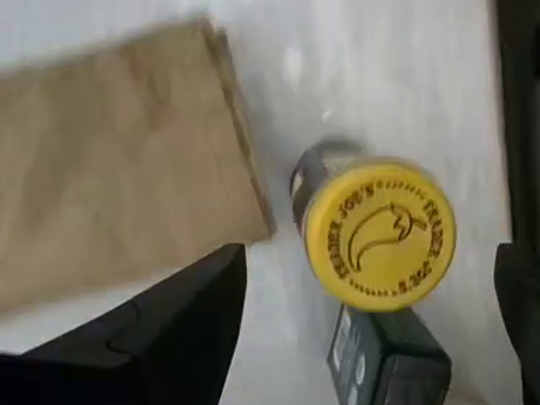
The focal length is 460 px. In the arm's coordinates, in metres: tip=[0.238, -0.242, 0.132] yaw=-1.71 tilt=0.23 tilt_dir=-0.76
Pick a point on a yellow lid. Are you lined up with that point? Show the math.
Yellow lid: pixel (382, 236)
Where the gripper would land: (348, 225)
Gap right in the image ≈ 0.012 m
Gap up in the image ≈ -0.004 m
Image right, in the arm's axes = (cos(yaw), sin(yaw)) = (cos(-1.71), sin(-1.71)) = (-0.139, -0.990)
Image up, in the arm's axes = (-sin(yaw), cos(yaw)) = (0.990, -0.139)
Move = gap right × image right + gap up × image up = 0.012 × (-0.139, -0.990) + (-0.004) × (0.990, -0.139) = (-0.006, -0.011) m
New position = tip + move = (0.238, -0.242) + (-0.006, -0.011) = (0.232, -0.253) m
Distance to move = √((-0.006)² + (-0.011)²) = 0.013 m
Lined up (within 0.02 m)? 0.013 < 0.02, so yes
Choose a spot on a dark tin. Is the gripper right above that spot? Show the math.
Dark tin: pixel (390, 369)
Where the gripper would land: (348, 225)
Gap right in the image ≈ 0.022 m
Gap up in the image ≈ -0.069 m
Image right, in the arm's axes = (cos(yaw), sin(yaw)) = (cos(-1.71), sin(-1.71)) = (-0.139, -0.990)
Image up, in the arm's axes = (-sin(yaw), cos(yaw)) = (0.990, -0.139)
Move = gap right × image right + gap up × image up = 0.022 × (-0.139, -0.990) + (-0.069) × (0.990, -0.139) = (-0.071, -0.012) m
New position = tip + move = (0.238, -0.242) + (-0.071, -0.012) = (0.167, -0.254) m
Distance to move = √((-0.071)² + (-0.012)²) = 0.072 m
Lined up (within 0.02 m)? 0.072 ≥ 0.02, so no
